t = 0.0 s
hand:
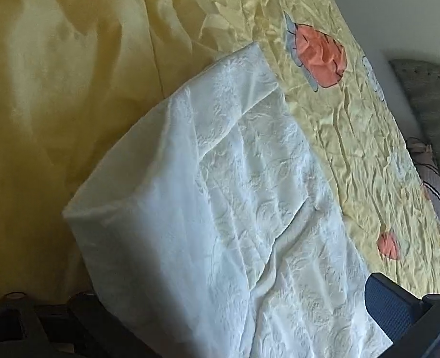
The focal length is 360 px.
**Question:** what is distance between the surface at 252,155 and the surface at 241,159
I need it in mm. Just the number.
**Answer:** 10

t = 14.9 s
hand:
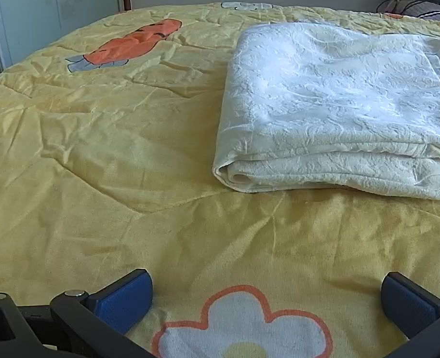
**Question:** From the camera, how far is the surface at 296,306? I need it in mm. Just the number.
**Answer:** 134

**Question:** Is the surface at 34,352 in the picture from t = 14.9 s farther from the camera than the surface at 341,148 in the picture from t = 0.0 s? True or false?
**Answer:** false

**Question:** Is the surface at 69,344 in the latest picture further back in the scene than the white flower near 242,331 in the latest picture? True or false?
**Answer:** false

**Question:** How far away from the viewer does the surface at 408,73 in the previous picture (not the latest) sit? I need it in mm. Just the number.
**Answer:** 1274

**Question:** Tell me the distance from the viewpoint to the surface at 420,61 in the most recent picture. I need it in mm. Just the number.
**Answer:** 281

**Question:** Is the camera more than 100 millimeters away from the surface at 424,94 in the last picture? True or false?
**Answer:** true

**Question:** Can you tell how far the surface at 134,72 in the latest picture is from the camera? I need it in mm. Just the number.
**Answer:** 364

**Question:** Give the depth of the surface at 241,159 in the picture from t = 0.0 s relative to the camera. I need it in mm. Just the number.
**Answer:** 191

